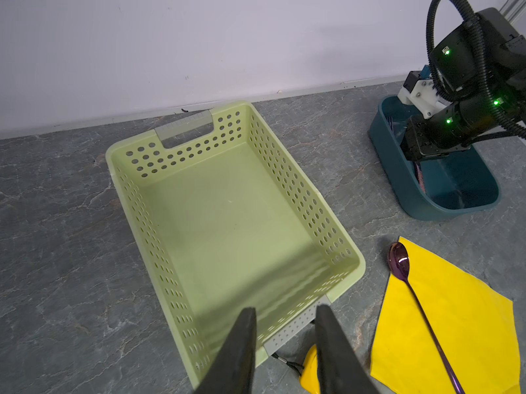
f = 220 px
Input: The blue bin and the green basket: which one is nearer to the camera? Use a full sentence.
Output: Between the blue bin and the green basket, the lens is nearest to the green basket.
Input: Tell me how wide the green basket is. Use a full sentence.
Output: The real width of the green basket is roughly 217 millimeters.
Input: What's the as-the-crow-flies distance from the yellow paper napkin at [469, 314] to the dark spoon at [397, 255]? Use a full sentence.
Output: The yellow paper napkin at [469, 314] and the dark spoon at [397, 255] sit about 136 millimeters from each other.
